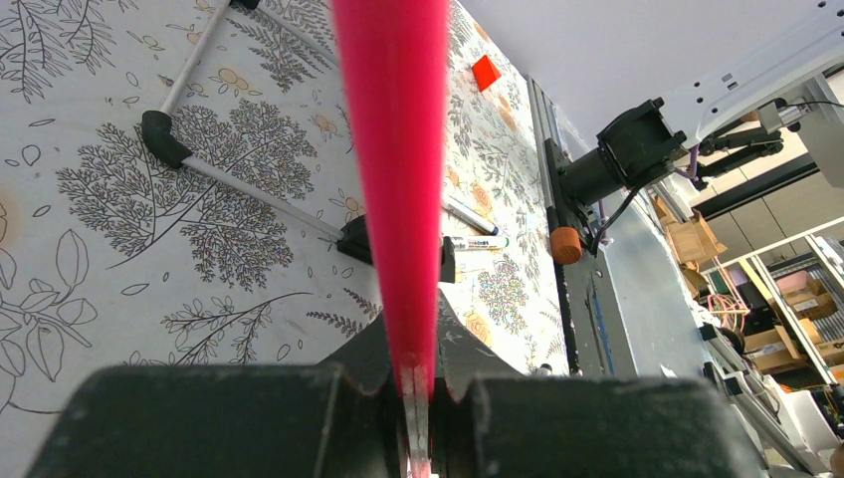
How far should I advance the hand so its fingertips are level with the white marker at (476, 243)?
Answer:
I'd say 13.2 cm.
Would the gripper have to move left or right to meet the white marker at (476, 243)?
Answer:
My answer: right.
